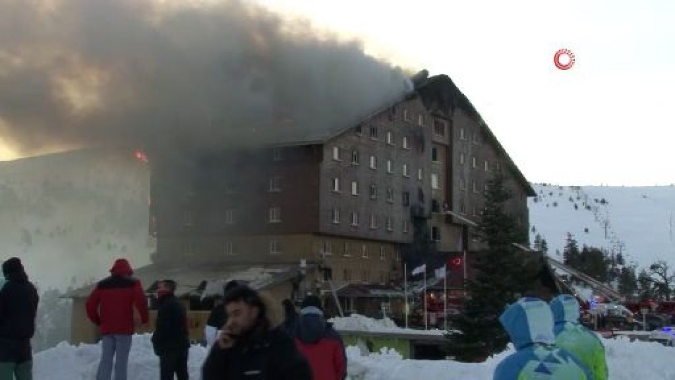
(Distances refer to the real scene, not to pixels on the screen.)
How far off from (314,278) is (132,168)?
552 inches

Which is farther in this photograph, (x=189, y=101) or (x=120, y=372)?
(x=189, y=101)

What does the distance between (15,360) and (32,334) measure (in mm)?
434

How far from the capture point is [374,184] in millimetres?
51812

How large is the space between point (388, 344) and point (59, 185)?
176 feet

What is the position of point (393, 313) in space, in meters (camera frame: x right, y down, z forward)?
(3.03, 6.65, 45.97)

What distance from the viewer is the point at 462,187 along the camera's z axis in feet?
194

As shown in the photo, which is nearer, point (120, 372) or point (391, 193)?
point (120, 372)

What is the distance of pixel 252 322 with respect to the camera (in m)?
4.31

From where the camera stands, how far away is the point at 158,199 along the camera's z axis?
52.5m

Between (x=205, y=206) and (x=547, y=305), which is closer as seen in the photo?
(x=547, y=305)

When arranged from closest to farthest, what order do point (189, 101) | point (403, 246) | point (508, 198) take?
point (508, 198), point (189, 101), point (403, 246)

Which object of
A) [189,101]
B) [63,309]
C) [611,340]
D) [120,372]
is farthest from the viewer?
[63,309]

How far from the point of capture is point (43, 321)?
204ft

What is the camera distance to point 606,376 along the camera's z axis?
288 inches

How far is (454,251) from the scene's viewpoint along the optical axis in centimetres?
5528

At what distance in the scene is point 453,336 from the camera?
82.6ft

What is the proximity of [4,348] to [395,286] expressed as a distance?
40.5 meters

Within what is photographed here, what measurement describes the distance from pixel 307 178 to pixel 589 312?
16.8m

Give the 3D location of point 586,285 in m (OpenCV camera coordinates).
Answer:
(14.88, 5.73, 50.94)

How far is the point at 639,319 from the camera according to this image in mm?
45719

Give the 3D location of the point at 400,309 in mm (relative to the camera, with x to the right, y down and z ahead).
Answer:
(3440, 6520, 46469)

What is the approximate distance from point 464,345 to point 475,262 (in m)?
3.44
